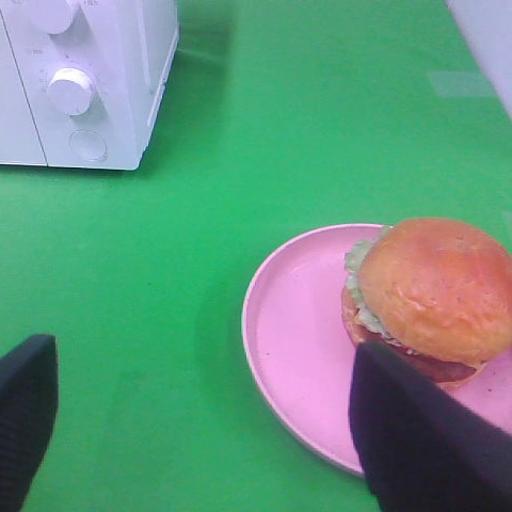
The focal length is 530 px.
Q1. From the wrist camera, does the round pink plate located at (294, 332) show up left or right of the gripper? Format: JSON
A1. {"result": "right"}

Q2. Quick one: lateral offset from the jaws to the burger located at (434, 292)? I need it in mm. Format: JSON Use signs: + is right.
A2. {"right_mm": 123}

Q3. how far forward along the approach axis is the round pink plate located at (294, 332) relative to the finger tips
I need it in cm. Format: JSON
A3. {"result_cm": 25.3}

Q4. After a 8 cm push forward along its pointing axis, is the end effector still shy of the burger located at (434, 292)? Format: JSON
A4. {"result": true}

